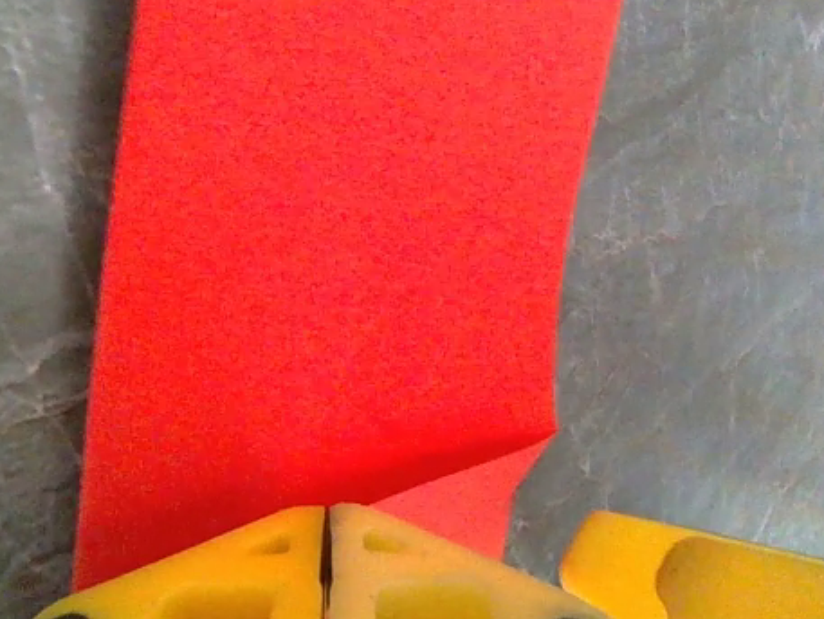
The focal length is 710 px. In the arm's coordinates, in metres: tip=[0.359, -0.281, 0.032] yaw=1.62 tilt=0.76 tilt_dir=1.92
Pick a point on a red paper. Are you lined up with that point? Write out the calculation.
Red paper: pixel (374, 27)
Going straight down, the gripper lands at: (268, 501)
Gap right in the image ≈ 0.021 m
Gap up in the image ≈ 0.067 m
Image right, in the arm's axes = (cos(yaw), sin(yaw)) = (cos(1.62), sin(1.62)) = (-0.049, 0.999)
Image up, in the arm's axes = (-sin(yaw), cos(yaw)) = (-0.999, -0.049)
Move = gap right · image right + gap up · image up = 0.021 · (-0.049, 0.999) + 0.067 · (-0.999, -0.049) = (-0.068, 0.018) m
Goal = tip + move = (0.359, -0.281) + (-0.068, 0.018) = (0.291, -0.263) m
Length of the move = √((-0.068)² + 0.018²) = 0.070 m
Lined up (within 0.02 m)? 0.070 ≥ 0.02, so no
